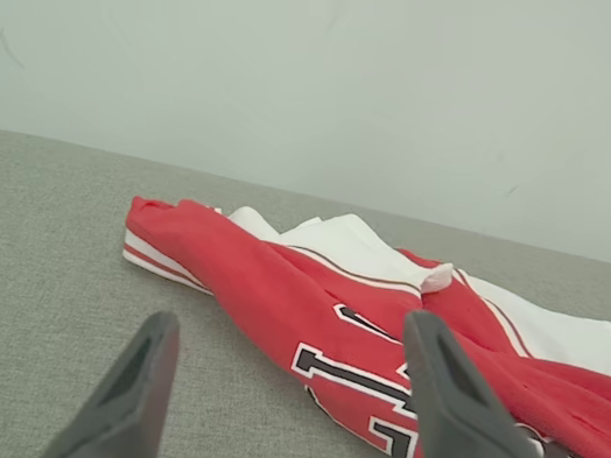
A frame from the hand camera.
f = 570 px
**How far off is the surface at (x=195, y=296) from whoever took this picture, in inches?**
Depth: 11.8 in.

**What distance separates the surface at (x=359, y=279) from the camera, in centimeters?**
Somewhere near 30.3 cm.

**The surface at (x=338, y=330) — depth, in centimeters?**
Somewhere near 23.9 cm.

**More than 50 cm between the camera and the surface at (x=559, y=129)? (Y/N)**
Y

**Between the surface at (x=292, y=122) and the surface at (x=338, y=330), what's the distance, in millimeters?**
That's roughly 423 mm.

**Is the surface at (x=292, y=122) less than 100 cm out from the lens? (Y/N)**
Y

